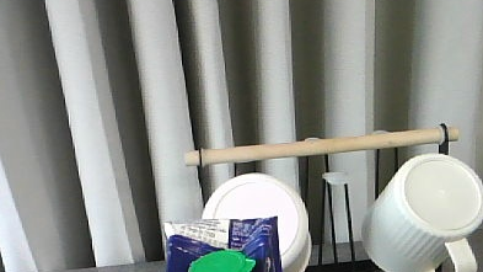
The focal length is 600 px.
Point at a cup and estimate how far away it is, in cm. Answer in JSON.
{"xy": [431, 206], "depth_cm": 47.1}
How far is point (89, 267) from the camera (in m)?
0.756
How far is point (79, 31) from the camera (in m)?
0.610
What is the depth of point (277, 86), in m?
0.617
